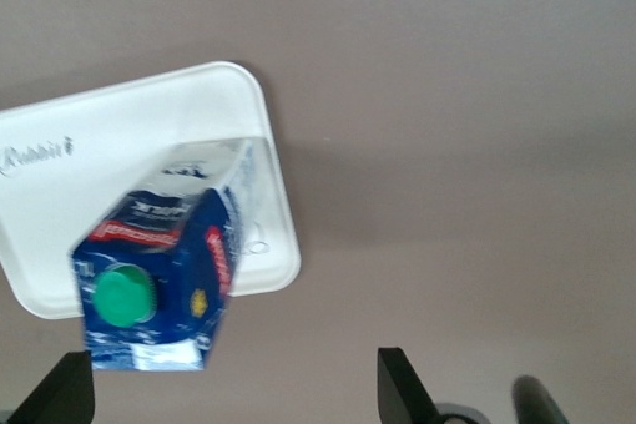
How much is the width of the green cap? 3.4 centimeters
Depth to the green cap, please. 25.1 centimeters
